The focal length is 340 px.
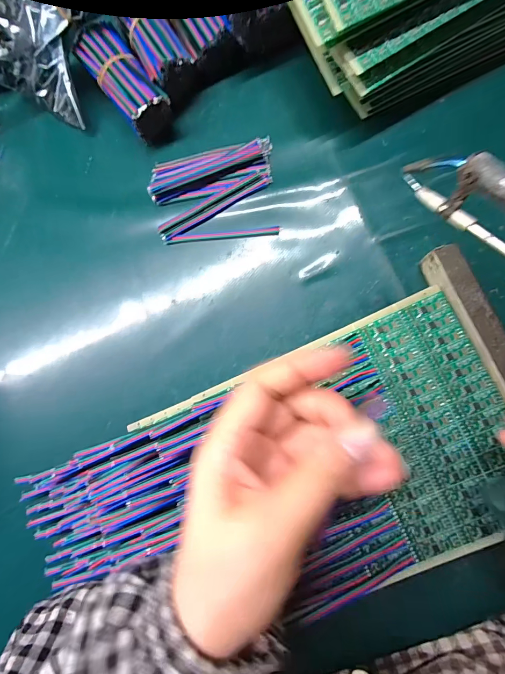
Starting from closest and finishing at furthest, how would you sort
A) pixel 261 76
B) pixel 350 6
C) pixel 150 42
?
pixel 350 6 < pixel 150 42 < pixel 261 76

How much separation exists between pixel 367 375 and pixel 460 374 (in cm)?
6.1

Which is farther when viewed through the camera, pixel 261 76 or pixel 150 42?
pixel 261 76

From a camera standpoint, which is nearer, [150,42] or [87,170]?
[150,42]

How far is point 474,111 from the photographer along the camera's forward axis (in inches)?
10.57

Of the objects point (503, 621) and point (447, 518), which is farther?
point (503, 621)

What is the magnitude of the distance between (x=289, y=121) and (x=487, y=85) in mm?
159

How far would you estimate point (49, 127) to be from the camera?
31.5 centimetres

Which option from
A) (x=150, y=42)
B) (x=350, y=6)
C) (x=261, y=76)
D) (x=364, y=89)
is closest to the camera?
(x=350, y=6)

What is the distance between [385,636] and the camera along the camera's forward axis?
0.247 meters

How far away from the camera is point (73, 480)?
25.9 centimetres

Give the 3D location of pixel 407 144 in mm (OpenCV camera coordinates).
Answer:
(124, -153, 268)

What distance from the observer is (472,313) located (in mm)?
225

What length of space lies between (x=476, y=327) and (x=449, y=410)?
5.9 centimetres

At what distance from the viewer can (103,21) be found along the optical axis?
28.0cm

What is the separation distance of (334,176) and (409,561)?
0.287 metres

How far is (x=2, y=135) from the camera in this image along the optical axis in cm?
32.1

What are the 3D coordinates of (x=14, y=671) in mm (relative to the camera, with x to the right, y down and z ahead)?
(-135, 190, 191)

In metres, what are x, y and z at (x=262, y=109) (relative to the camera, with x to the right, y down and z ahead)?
(0.008, -0.194, 0.288)

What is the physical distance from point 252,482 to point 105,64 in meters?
0.328

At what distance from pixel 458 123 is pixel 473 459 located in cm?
25.6

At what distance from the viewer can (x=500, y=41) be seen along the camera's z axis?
25.7 cm

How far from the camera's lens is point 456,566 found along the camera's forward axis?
0.756ft
